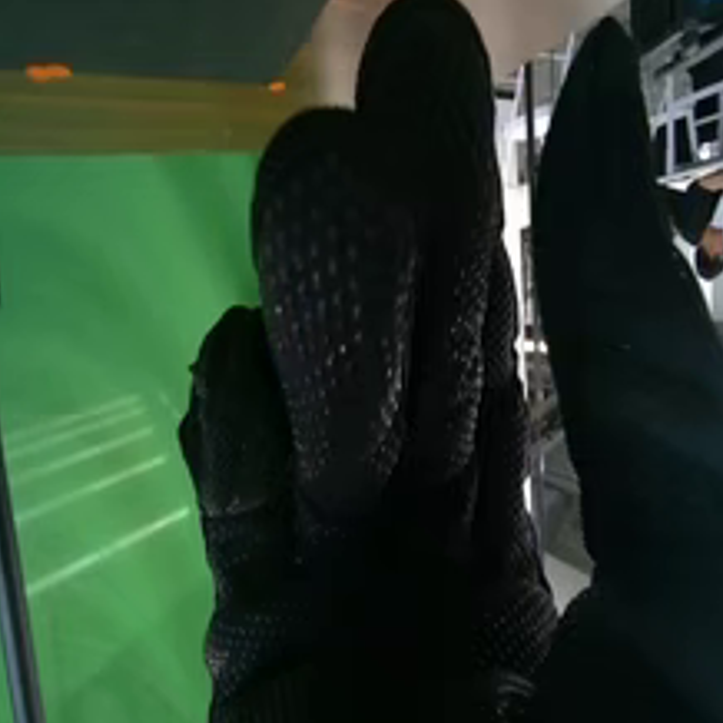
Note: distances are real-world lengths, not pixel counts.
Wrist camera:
### Kindly provide the distance between the spot at pixel (14, 502) and the spot at pixel (150, 177). Tell me briefly.
approx 58.0 cm

### How much is the distance from the spot at pixel (24, 64) to the spot at pixel (91, 359)? Tell me briefly.
Close to 97.0 cm.

### Depth reading at the spot at pixel (150, 177)? Tell me briefly.
109.5 cm, roughly.

### how much deeper in the frame is the spot at pixel (91, 359) than the spot at pixel (24, 64)
Tell me briefly.
Roughly 80.2 cm farther from the camera.

### What is the depth value of the spot at pixel (28, 429)? Tell me briefly.
Estimated at 96.3 cm.

### Give the depth of the spot at pixel (14, 502) relative to the camera. Tell me briefly.
94.9 cm.

### Now find how far the spot at pixel (28, 429) is from the spot at pixel (213, 194). Tell me briefly.
It's about 59.7 cm.

